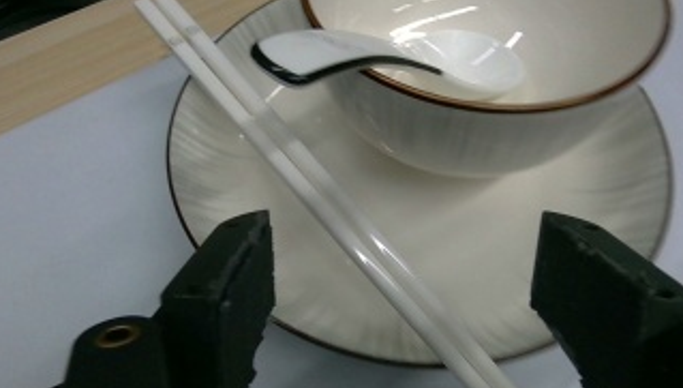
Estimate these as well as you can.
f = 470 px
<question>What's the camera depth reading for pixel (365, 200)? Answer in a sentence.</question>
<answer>The image puts pixel (365, 200) at a depth of 18.2 centimeters.</answer>
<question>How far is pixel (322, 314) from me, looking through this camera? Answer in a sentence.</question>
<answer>The distance between the lens and pixel (322, 314) is 14.9 centimeters.</answer>
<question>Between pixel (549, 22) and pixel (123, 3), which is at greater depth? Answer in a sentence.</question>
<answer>Comparing how far pixel (549, 22) and pixel (123, 3) are from the camera, the farther is pixel (123, 3).</answer>
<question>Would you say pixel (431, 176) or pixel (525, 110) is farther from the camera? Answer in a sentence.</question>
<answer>As for pixel (431, 176) and pixel (525, 110), the farther away is pixel (431, 176).</answer>
